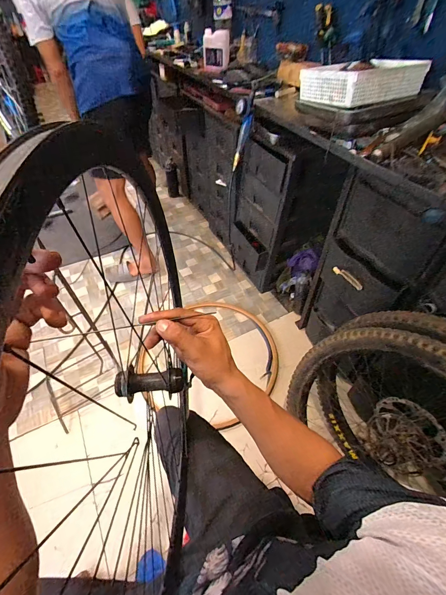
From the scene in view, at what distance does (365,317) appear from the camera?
903 millimetres

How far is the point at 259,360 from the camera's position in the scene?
4.388ft

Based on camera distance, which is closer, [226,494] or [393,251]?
[226,494]

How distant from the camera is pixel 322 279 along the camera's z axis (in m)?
1.192

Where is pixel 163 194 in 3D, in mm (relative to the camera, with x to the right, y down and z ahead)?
(-485, -842, 2352)

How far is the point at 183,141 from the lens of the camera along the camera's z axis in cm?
196.6

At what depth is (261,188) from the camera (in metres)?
1.340

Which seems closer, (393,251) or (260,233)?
(393,251)

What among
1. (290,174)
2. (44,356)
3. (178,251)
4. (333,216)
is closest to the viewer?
(333,216)

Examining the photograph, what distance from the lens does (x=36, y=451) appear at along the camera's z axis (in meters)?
1.142

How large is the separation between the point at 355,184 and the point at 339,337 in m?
0.472

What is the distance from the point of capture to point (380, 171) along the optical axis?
780mm

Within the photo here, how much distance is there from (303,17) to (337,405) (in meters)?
1.649

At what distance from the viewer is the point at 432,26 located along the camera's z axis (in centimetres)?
88.2

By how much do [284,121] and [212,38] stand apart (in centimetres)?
74.7

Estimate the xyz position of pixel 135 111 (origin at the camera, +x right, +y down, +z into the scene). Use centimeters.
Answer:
(-41.0, -87.0, 134.8)

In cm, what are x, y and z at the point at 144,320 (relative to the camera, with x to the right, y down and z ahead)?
(-9.8, 2.9, 36.3)

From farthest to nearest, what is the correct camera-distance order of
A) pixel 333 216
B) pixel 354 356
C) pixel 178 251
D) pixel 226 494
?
pixel 178 251
pixel 333 216
pixel 354 356
pixel 226 494

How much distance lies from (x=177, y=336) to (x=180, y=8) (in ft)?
8.707

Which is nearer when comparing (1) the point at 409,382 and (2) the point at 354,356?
(1) the point at 409,382

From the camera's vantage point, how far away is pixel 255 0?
1.434 m

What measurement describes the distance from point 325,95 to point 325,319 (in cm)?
82.7

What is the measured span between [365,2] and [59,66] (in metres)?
1.240
